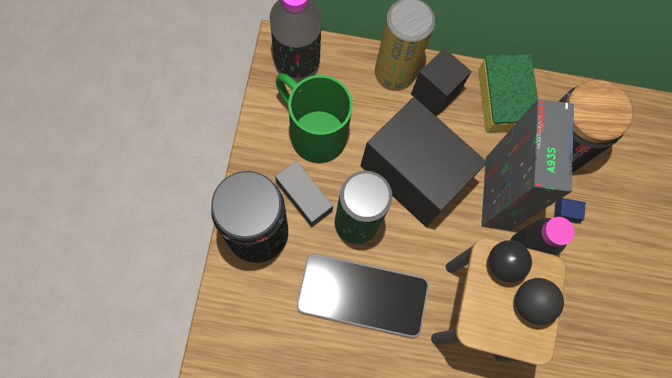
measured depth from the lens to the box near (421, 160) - 674 mm
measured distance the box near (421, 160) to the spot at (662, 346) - 363 mm
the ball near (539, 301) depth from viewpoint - 548 mm
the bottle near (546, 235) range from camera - 643 mm
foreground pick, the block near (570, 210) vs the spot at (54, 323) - the block near (570, 210)
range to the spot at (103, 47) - 1652 mm
